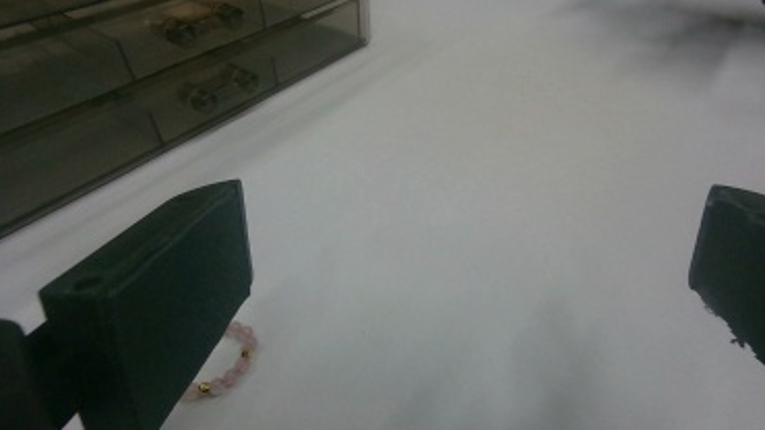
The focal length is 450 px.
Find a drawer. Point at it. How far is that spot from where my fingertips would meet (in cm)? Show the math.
Where the fingertips would meet: pixel (466, 212), depth: about 11.4 cm
Drawer: pixel (52, 73), depth: about 16.5 cm
Ahead = object depth - fingertip depth = 16.5 - 11.4 = 5.1 cm
Right of the fingertips: about -14.9 cm
Down from the fingertips: about -4.8 cm
Distance = sqrt(ahead^2 + right^2 + down^2) = sqrt(5.1^2 + (-14.9)^2 + (-4.8)^2) = 16.5 cm
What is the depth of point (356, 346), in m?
0.15
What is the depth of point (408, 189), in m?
0.21
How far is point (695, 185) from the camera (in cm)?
22.4
